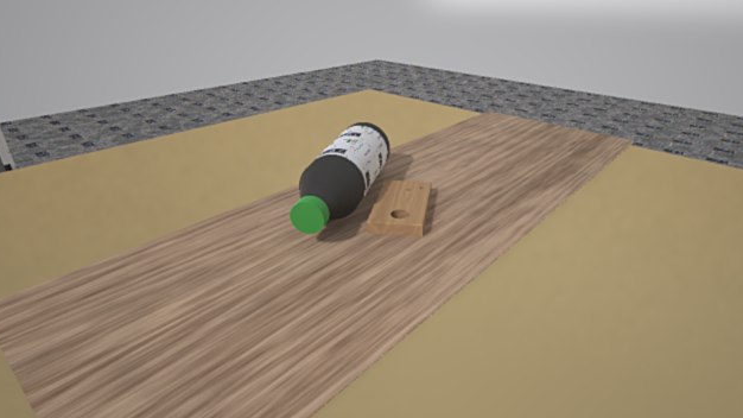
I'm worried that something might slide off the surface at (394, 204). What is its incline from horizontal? Approx. 2 deg
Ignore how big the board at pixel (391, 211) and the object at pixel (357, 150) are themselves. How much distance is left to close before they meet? Approx. 1.0 cm
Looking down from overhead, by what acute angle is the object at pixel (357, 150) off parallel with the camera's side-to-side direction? Approx. 75 deg
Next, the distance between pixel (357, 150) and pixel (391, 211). Approx. 7.4 cm
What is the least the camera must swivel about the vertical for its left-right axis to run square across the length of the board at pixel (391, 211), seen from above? Approx. 13 deg
